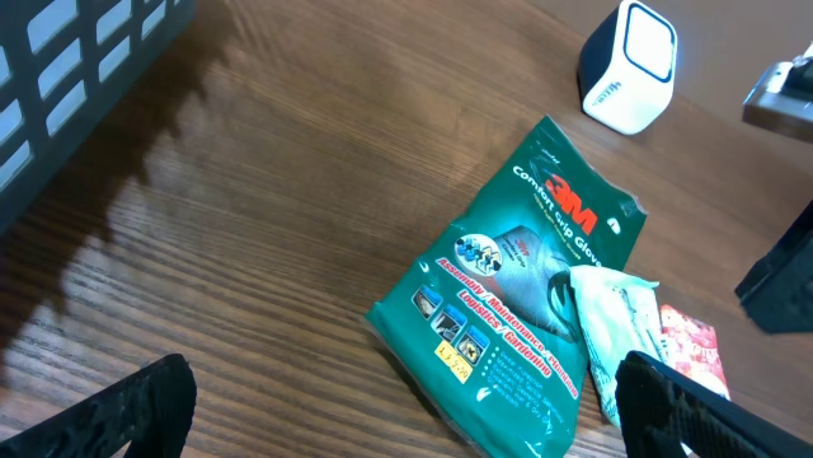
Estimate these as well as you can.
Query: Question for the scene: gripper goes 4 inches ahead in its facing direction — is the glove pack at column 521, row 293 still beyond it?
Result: yes
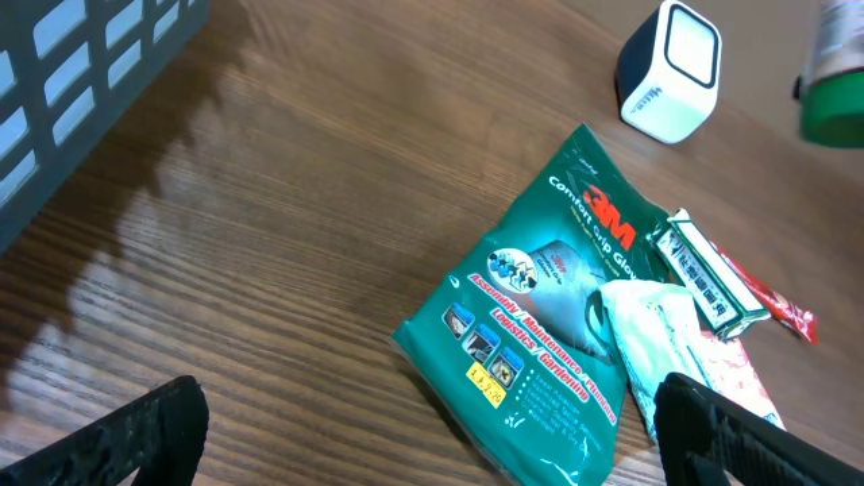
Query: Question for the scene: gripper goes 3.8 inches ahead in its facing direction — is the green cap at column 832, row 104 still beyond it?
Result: yes
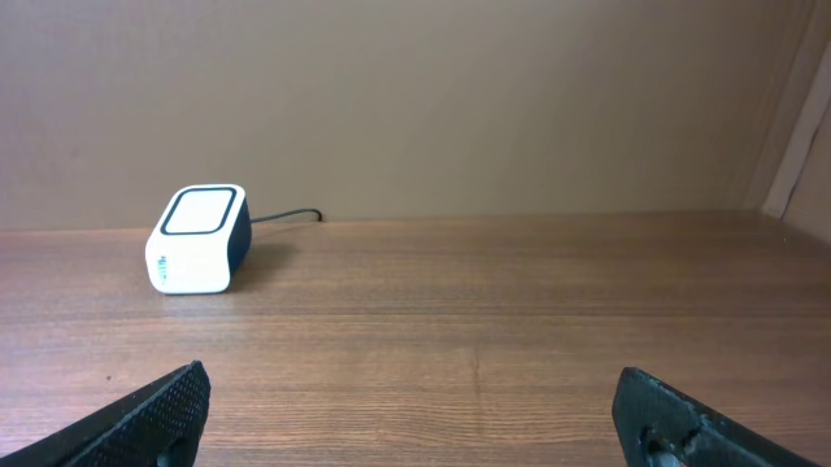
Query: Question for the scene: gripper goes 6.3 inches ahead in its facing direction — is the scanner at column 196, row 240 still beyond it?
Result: yes
